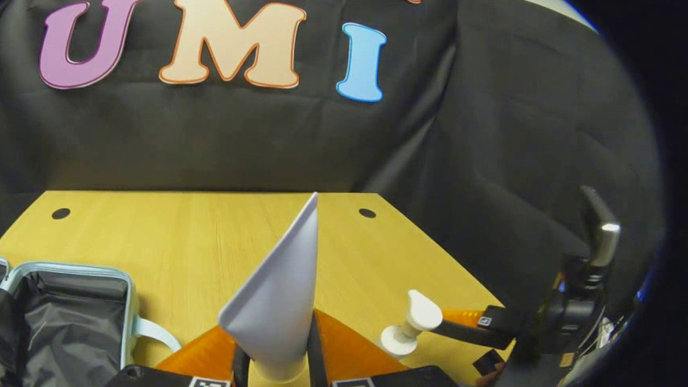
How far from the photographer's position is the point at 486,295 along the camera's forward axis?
1.662 feet

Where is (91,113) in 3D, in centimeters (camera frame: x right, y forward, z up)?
(-56.8, 34.6, 23.6)

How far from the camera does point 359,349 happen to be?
93 millimetres

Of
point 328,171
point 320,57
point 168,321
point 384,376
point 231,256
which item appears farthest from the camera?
point 328,171

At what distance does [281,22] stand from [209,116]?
338 mm

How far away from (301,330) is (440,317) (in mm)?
149

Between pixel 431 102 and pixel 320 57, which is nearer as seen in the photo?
pixel 320 57

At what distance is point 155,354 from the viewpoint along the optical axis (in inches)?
7.38

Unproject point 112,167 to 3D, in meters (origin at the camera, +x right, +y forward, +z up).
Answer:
(-0.576, 0.445, 0.090)

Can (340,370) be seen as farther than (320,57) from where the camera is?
No

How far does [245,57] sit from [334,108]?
29.5cm

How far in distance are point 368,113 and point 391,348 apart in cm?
72.3

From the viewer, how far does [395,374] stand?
0.222 feet

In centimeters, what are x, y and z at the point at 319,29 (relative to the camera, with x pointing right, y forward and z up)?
(-3.2, 56.0, 50.7)

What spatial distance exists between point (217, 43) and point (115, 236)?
54.2 cm

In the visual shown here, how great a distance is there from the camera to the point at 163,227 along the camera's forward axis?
42.8cm

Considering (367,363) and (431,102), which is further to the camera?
(431,102)

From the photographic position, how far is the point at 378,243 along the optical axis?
0.600 meters

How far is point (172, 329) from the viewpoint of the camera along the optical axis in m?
0.239

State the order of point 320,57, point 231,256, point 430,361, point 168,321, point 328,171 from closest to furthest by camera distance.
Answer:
point 168,321 → point 430,361 → point 231,256 → point 320,57 → point 328,171

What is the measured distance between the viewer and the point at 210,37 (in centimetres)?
42.9

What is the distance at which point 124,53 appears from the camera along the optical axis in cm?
32.8

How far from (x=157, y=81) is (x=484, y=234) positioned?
3.822 ft
